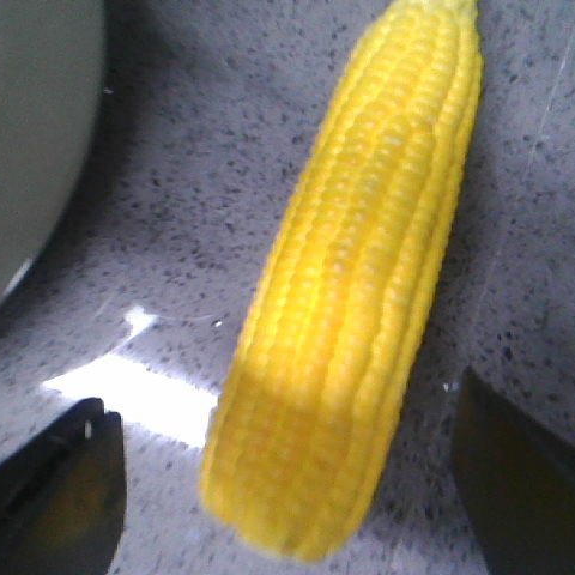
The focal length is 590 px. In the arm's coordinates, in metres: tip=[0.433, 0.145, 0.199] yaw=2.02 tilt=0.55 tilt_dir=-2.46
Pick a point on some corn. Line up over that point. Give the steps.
Corn: at (304, 424)
Where the gripper would land: (307, 420)
Gap right in the image ≈ 0.000 m
Gap up in the image ≈ -0.001 m
Image right, in the arm's axes = (cos(yaw), sin(yaw)) = (cos(2.02), sin(2.02)) = (-0.434, 0.901)
Image up, in the arm's axes = (-sin(yaw), cos(yaw)) = (-0.901, -0.434)
Move = gap right × image right + gap up × image up = 0.000 × (-0.434, 0.901) + (-0.001) × (-0.901, -0.434) = (0.001, 0.000) m
Target = tip + move = (0.433, 0.145) + (0.001, 0.000) = (0.434, 0.145) m
Length of the move = √(0.001² + 0.000²) = 0.001 m
Lined up already (within 0.02 m)? 0.001 < 0.02, so yes
